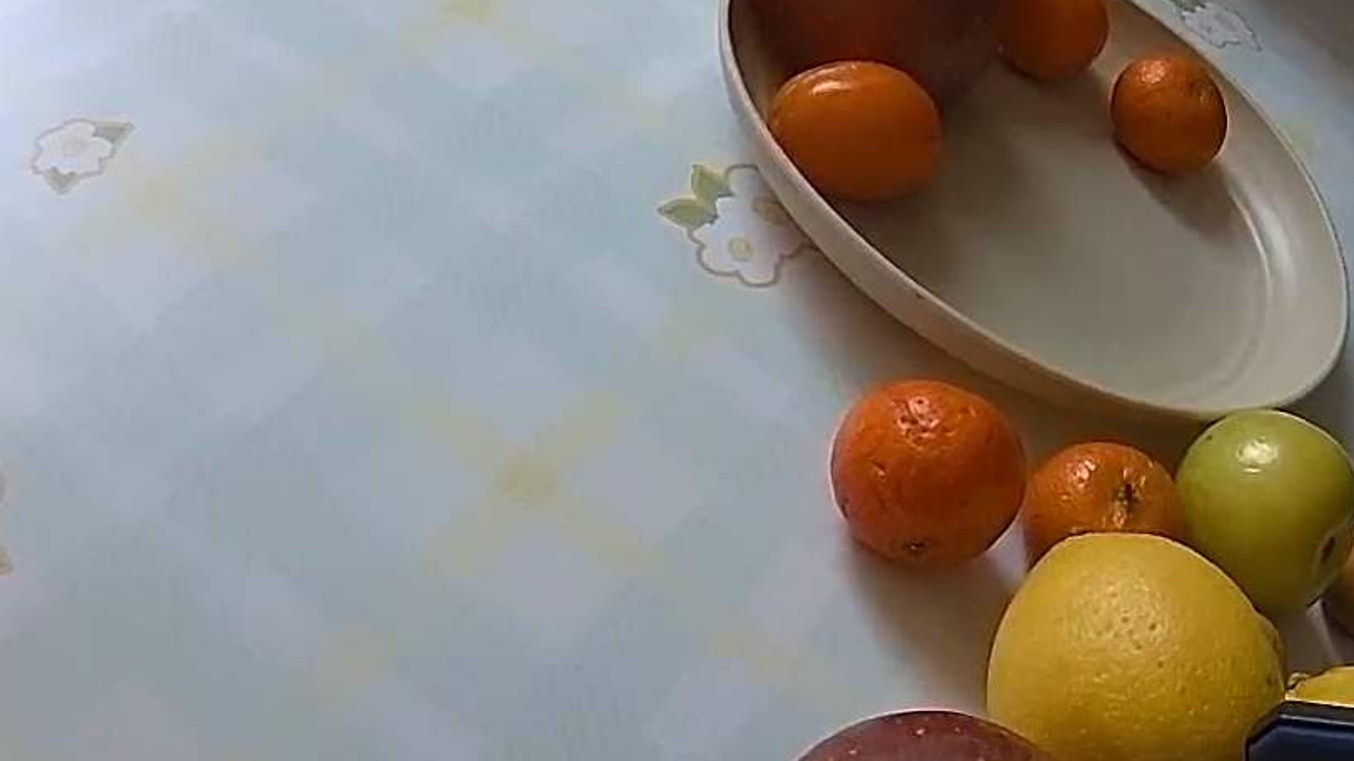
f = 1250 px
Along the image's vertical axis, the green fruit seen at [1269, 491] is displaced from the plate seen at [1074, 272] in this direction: down.
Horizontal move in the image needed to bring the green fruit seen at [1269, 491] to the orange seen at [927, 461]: left.
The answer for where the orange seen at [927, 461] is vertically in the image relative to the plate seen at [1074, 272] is down.
